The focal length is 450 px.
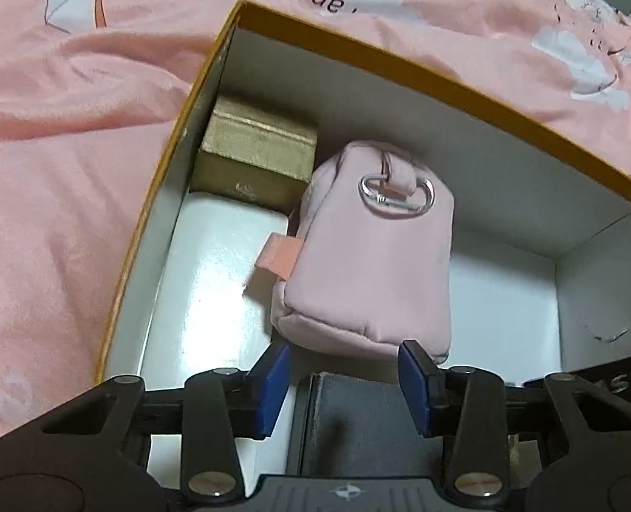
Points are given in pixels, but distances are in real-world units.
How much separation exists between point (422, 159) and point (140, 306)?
0.179 meters

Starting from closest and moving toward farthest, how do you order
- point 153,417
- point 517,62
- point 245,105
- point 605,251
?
point 153,417
point 245,105
point 605,251
point 517,62

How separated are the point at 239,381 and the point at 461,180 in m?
0.212

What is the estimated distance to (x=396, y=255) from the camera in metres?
0.222

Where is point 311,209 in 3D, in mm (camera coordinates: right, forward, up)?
(-2, 222, 23)

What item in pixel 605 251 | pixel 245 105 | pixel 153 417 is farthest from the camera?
pixel 605 251

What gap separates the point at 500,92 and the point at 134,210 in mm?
346

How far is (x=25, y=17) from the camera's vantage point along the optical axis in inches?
9.19

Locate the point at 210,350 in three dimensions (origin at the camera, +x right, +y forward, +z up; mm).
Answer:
(-48, 201, -43)

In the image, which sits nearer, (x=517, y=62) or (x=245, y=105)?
(x=245, y=105)

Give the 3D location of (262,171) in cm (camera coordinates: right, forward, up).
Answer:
(-2.6, 21.8, 4.1)

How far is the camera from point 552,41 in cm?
52.1

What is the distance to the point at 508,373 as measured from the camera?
28.2 cm

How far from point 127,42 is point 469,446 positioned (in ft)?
0.870

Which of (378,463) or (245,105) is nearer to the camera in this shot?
(378,463)

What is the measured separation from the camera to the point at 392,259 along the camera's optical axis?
0.220 metres

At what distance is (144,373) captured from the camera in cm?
18.8

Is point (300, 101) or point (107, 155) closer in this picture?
point (107, 155)

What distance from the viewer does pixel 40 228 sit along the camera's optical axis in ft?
0.503

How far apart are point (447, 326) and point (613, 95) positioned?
2.029 ft

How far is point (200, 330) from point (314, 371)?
0.058 metres

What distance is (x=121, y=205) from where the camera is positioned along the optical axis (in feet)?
0.630

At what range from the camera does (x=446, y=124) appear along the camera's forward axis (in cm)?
23.3
